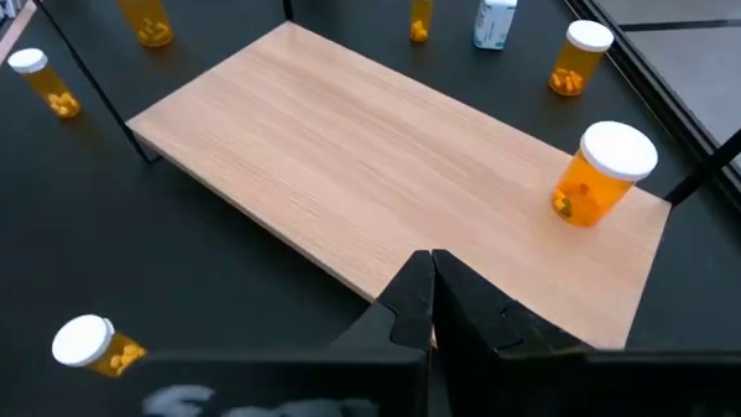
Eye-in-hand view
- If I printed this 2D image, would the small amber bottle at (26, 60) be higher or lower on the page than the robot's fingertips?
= higher
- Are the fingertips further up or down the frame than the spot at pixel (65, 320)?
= up
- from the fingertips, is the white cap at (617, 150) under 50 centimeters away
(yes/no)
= yes
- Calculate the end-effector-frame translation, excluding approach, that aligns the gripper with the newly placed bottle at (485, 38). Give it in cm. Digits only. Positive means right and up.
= (10.1, 6.4)
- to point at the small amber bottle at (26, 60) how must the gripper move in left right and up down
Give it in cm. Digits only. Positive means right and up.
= (-33.2, 4.5)
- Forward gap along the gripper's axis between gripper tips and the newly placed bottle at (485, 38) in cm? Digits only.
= 42.0
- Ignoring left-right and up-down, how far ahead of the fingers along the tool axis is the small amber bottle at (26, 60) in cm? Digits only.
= 27.1
